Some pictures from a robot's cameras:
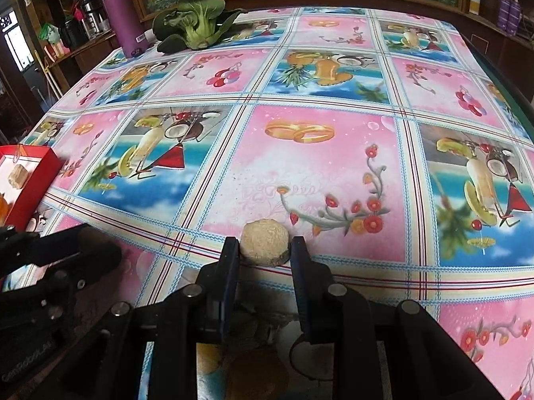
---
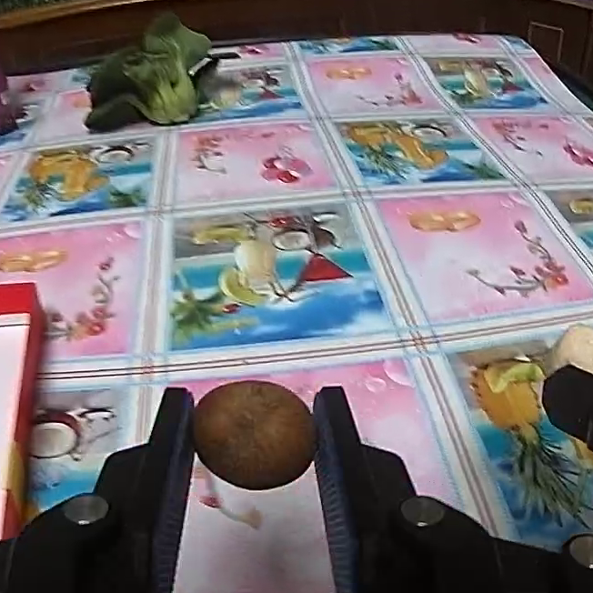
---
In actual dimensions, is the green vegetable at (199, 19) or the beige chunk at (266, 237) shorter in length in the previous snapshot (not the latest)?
beige chunk

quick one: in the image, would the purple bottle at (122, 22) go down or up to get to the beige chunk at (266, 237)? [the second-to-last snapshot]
down

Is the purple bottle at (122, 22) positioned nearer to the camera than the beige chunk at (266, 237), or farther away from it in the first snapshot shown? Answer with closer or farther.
farther

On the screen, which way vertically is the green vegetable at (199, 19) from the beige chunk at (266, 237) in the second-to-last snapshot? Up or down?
up

